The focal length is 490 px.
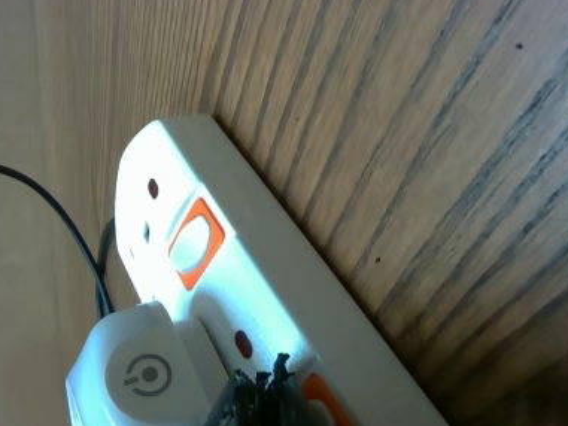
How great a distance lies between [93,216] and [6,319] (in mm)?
374

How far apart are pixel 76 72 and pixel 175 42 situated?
0.145 m

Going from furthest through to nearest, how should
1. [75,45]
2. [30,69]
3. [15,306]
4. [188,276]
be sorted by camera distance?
[15,306]
[30,69]
[75,45]
[188,276]

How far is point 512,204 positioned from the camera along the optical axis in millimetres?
77

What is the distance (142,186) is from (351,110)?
0.071 metres

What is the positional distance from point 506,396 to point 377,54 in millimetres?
67

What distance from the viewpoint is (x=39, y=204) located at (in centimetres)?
48.3

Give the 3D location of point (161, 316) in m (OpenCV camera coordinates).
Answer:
(-0.028, 0.024, 0.110)

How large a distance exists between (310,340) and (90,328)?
354 millimetres

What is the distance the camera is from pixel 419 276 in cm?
9.6

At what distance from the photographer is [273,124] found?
0.127 metres

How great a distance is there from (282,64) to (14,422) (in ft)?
2.950

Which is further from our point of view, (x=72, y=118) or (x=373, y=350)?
(x=72, y=118)

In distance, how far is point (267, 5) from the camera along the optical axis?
119 millimetres

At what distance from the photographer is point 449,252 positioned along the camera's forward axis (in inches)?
3.51

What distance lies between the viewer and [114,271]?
0.298 m

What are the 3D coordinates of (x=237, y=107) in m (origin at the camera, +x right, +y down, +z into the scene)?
(-0.013, -0.030, 0.140)

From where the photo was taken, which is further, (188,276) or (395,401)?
(188,276)

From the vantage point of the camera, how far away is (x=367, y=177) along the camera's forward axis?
0.103 metres

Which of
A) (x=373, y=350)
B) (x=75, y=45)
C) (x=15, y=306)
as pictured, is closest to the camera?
(x=373, y=350)

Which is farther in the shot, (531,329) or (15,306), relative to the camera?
(15,306)

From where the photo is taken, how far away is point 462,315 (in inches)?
3.51

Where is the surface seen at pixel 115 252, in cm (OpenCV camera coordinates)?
(-10.0, 2.4, 28.5)
